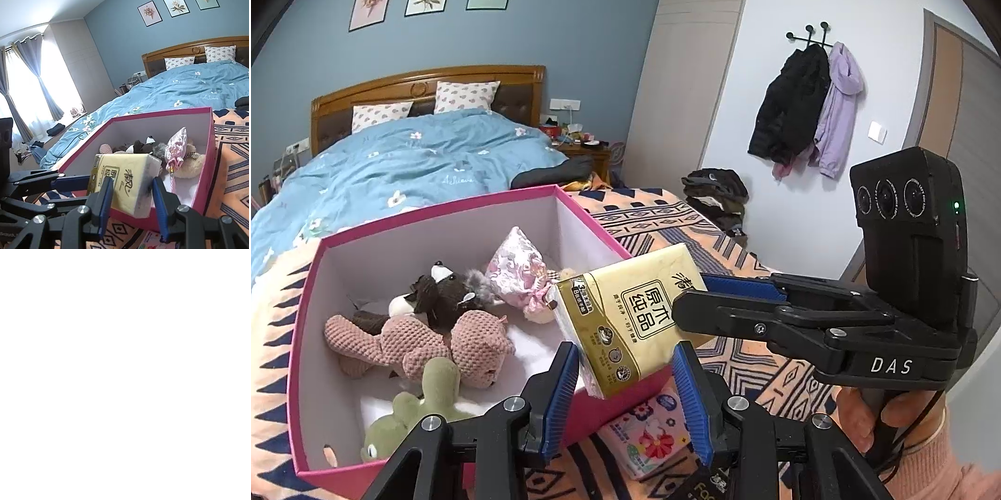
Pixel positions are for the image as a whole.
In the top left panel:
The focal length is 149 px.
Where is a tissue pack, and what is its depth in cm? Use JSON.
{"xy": [124, 179], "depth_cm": 12.1}
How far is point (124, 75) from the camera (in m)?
2.580
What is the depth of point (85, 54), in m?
2.334
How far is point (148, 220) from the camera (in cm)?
18.3
